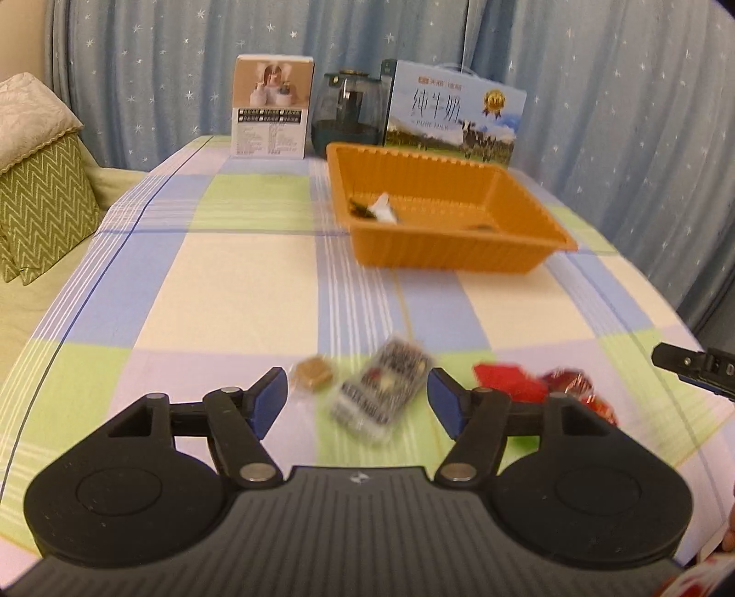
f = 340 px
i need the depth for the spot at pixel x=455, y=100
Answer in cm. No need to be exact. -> 55 centimeters, roughly.
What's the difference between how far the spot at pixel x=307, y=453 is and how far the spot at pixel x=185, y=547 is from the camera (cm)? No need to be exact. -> 15 centimeters more distance.
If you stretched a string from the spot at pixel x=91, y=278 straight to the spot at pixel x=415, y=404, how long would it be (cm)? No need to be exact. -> Roughly 33 centimeters in a straight line.
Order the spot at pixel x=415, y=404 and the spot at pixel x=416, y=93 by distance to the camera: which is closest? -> The spot at pixel x=415, y=404, it seems.
